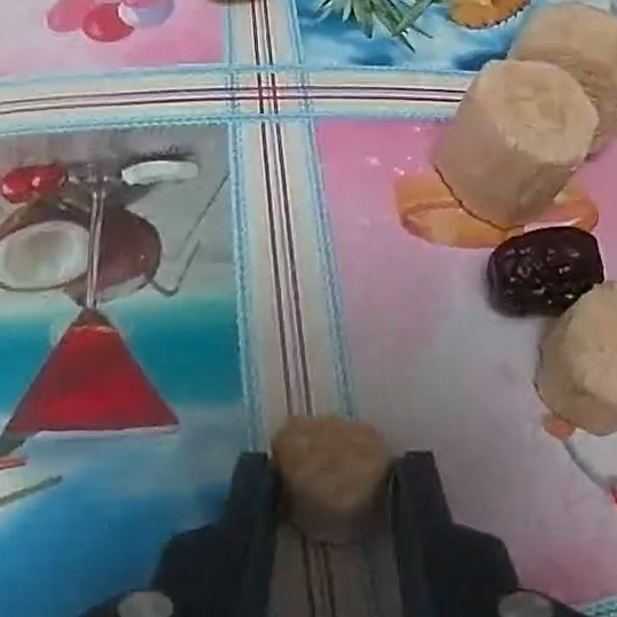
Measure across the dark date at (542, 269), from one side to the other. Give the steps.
Actual span ~ 1.9 cm
Edges: (536, 229), (551, 317)
Span in pixels = sqrt((551 - 536)**2 + (317 - 229)**2) = 89 px
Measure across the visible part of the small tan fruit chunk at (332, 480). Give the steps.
Actual span ~ 2.3 cm
Edges: (332, 416), (332, 541)
Span in pixels = 541 - 416 = 125 px
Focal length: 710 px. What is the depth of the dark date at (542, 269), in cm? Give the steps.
Depth = focal length * actual span / span in pixels = 710 * 1.9 / 89 = 15.2 cm
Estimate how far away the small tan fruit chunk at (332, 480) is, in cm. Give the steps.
Depth = focal length * actual span / span in pixels = 710 * 2.3 / 125 = 13.1 cm
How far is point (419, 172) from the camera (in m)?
0.174
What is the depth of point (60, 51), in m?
0.186
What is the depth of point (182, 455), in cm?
13.0
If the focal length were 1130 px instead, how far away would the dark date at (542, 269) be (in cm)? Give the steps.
Depth = focal length * actual span / span in pixels = 1130 * 1.9 / 89 = 24.1 cm
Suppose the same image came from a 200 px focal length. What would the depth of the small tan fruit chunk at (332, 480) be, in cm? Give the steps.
Depth = focal length * actual span / span in pixels = 200 * 2.3 / 125 = 3.7 cm
